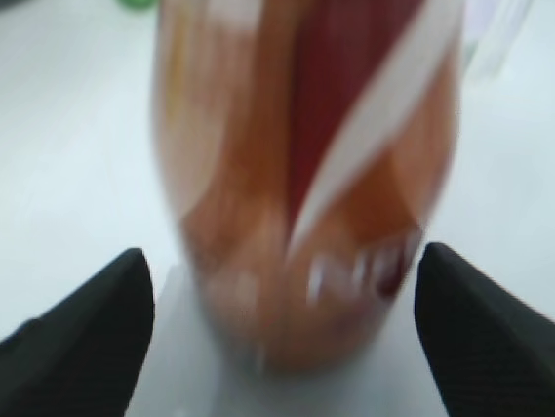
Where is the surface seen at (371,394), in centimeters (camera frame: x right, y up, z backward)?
(2.6, -5.1, -13.5)

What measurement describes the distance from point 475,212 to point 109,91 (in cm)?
16.0

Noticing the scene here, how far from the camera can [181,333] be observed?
14.5cm

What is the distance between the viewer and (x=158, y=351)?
0.464ft

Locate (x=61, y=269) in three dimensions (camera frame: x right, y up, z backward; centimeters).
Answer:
(-6.8, -1.9, -15.7)

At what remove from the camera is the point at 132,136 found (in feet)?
0.637

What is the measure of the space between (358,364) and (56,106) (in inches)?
6.33

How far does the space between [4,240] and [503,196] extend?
0.574 ft

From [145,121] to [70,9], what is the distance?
0.102m

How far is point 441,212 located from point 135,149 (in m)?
0.119

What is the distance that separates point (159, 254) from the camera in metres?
0.159

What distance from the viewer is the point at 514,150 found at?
190 mm

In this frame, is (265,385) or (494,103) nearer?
(265,385)

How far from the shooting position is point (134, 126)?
198mm

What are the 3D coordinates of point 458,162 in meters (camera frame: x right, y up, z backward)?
(0.071, 0.018, -0.185)

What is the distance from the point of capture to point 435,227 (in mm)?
167

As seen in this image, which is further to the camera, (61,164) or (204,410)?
(61,164)

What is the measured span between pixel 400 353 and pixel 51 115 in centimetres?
16.5

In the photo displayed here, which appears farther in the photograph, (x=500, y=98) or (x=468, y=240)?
(x=500, y=98)

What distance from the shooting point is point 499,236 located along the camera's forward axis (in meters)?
0.165

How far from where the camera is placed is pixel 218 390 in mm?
136
